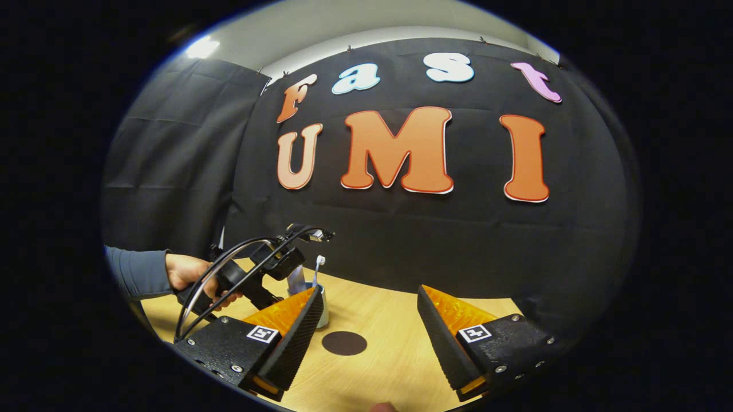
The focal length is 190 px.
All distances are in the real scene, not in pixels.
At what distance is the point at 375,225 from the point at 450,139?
37.0cm

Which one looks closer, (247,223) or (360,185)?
(360,185)

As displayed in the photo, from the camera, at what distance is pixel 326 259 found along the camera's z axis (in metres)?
0.674

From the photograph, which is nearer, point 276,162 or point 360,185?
point 360,185

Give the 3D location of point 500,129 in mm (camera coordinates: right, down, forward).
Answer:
(374, -267, 372)

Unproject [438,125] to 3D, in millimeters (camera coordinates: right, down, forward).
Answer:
(199, -280, 447)

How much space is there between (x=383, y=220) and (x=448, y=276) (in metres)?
0.287

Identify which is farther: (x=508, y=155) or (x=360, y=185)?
(x=360, y=185)

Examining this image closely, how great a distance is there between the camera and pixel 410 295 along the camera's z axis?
0.539 meters

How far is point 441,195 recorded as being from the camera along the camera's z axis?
475 mm

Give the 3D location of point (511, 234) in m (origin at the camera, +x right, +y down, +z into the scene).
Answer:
(0.402, 0.073, 0.402)

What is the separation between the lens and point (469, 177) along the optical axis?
434 millimetres

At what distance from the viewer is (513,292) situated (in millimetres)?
404

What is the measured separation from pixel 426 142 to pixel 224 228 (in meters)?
1.084

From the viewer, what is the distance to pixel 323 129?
629mm

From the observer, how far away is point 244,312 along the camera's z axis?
315 millimetres

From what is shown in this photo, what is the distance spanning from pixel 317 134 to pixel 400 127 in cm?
33.5

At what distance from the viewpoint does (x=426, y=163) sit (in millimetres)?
475

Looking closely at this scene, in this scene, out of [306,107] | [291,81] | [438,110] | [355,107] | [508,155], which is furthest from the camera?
[291,81]

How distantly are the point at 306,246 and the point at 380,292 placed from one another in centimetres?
36.3

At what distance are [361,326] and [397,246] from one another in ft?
0.951

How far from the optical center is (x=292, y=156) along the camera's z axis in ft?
2.340

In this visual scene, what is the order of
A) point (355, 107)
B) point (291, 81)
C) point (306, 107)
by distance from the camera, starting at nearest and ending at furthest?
point (355, 107) < point (306, 107) < point (291, 81)
